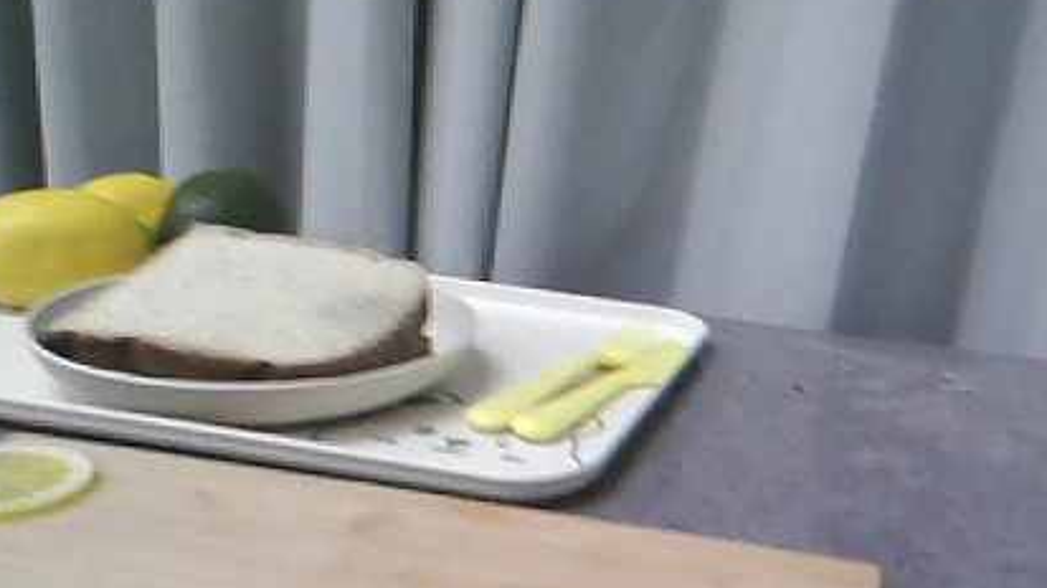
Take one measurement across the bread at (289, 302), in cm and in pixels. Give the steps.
True span ≈ 14.9 cm
Opposite edges: (77, 302), (427, 302)
Apparent span = 427 − 77 = 350 px
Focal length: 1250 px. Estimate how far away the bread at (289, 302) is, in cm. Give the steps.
Depth = focal length × true span / apparent span = 1250 × 14.9 / 350 = 53.2 cm
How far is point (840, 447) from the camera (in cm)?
58.0
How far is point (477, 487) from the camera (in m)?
0.484
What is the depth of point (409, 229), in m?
0.828
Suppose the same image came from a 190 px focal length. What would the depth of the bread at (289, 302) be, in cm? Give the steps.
Depth = focal length × true span / apparent span = 190 × 14.9 / 350 = 8.1 cm
